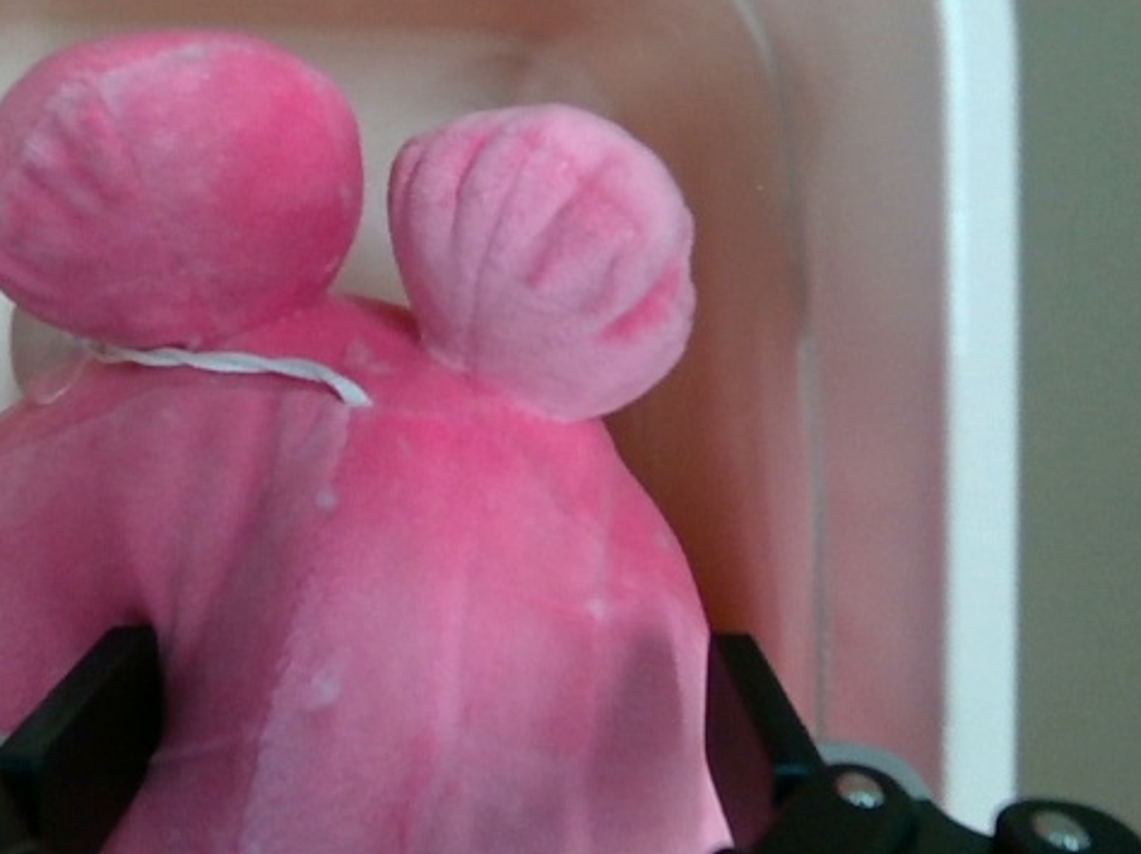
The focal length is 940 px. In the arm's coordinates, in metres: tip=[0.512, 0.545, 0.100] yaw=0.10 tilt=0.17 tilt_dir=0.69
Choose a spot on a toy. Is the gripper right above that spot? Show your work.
Toy: at (403, 580)
Where the gripper would land: (443, 655)
Offset right in the picture ≈ -0.007 m
Offset up in the picture ≈ 0.020 m
Picture right, in the arm's axes = (cos(yaw), sin(yaw)) = (cos(0.10), sin(0.10)) = (0.995, 0.100)
Picture up, in the arm's axes = (-sin(yaw), cos(yaw)) = (-0.100, 0.995)
Move = offset right × picture right + offset up × picture up = -0.007 × (0.995, 0.100) + 0.020 × (-0.100, 0.995) = (-0.009, 0.019) m
Target = tip + move = (0.512, 0.545) + (-0.009, 0.019) = (0.503, 0.564) m
Length of the move = √((-0.009)² + 0.019²) = 0.021 m
Lined up (within 0.02 m)? 0.021 ≥ 0.02, so no
